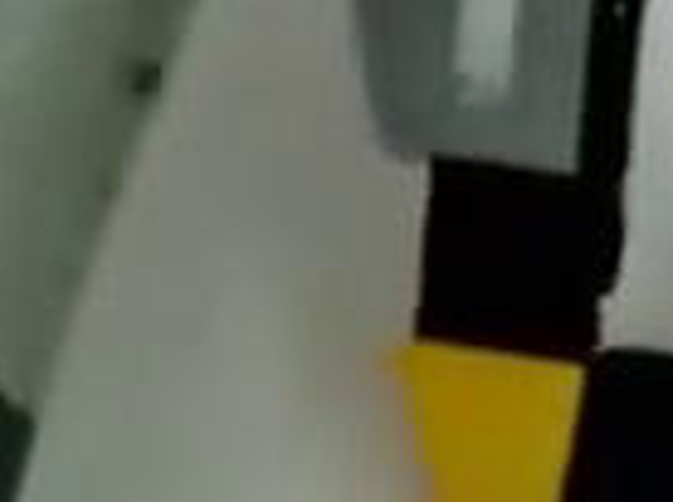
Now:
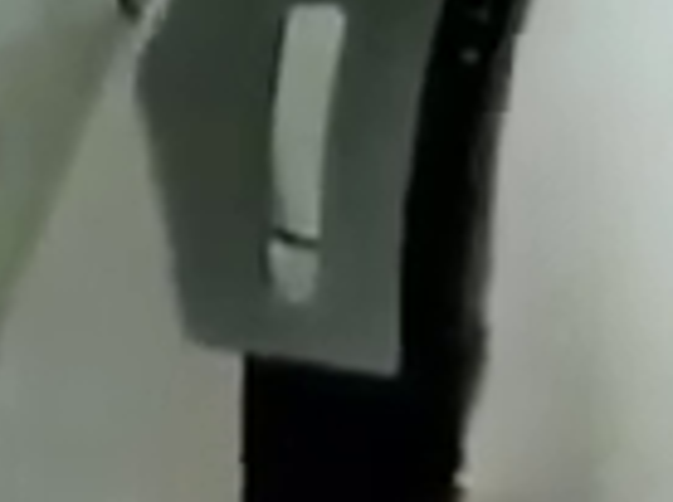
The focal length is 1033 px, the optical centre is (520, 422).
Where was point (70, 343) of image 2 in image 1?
[202, 201]
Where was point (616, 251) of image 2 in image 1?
out of view
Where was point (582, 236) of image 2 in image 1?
out of view
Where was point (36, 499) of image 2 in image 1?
[171, 345]
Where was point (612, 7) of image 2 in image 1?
out of view
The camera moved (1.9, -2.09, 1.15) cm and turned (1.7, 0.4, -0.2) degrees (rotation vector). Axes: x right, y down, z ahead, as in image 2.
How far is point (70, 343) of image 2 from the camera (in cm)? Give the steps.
In image 1: (202, 201)
Lens distortion: too large to triangulate
Depth by eye: about 16.5 cm
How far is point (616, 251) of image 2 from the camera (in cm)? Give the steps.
In image 1: out of view, so can't triangulate
Depth by eye: about 17.6 cm
